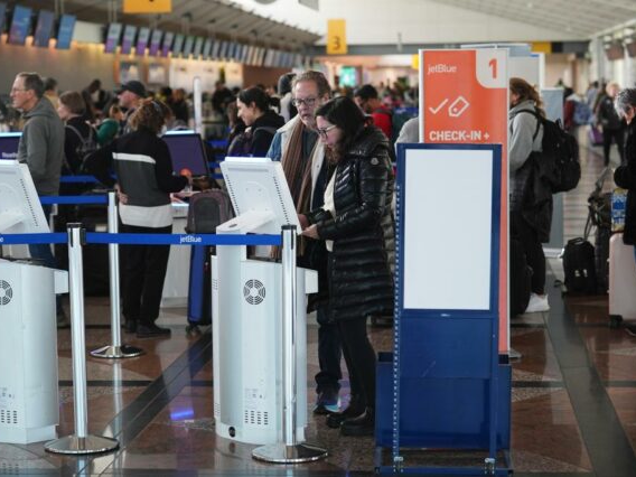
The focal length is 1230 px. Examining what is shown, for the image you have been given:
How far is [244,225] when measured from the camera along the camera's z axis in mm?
4827

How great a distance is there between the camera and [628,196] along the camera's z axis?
23.7ft

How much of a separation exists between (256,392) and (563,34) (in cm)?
4942

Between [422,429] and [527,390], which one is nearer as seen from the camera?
[422,429]

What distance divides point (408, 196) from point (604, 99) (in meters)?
20.1

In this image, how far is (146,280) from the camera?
25.1 feet

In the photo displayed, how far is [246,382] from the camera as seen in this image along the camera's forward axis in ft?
16.3

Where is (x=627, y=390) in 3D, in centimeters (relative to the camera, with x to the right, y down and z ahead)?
(153, 75, 605)

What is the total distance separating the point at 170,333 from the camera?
777 cm

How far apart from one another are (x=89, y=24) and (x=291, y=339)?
19.6 meters

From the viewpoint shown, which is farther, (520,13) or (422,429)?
(520,13)

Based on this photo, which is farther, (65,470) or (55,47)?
(55,47)

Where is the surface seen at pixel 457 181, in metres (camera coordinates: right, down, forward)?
(0.51, -0.21, 4.48)

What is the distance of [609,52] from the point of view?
142 feet

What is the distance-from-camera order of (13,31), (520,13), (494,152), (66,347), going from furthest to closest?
(520,13), (13,31), (66,347), (494,152)

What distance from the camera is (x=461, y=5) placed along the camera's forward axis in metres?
48.6

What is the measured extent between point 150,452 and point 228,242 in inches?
37.2

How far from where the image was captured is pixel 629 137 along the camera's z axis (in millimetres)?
7036

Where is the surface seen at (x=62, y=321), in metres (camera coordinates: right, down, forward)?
(-1.68, 0.55, 8.08)

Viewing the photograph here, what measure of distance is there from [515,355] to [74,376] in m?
2.77

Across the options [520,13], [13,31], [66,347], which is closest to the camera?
[66,347]

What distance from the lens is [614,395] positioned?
5.94m

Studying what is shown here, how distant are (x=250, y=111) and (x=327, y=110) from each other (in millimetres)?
2759
